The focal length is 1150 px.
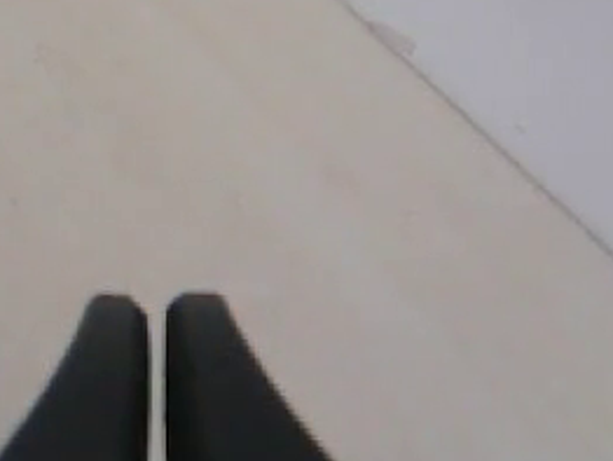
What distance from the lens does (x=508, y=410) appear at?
1.311 ft

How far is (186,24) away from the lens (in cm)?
42.3

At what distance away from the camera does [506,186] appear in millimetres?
433

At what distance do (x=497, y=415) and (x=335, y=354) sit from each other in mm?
55

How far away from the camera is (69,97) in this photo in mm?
399

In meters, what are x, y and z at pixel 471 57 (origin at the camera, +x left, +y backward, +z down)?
(-0.059, -0.420, -0.062)

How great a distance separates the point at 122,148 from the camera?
39.8cm

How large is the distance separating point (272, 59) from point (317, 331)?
10.3cm

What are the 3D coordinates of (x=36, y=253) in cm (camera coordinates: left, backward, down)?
(8.8, -37.5, 0.8)

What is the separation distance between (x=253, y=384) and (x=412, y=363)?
1.007 feet

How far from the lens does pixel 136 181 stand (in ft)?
1.293

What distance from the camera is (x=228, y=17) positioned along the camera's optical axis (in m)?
0.429

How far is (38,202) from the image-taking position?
38.2 cm

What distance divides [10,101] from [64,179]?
3.5 cm

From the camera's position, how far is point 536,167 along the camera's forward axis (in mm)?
433

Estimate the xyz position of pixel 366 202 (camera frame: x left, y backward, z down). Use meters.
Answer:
(-0.021, -0.415, -0.010)

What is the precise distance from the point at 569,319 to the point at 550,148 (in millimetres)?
59

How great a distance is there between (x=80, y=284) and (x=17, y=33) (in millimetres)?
97
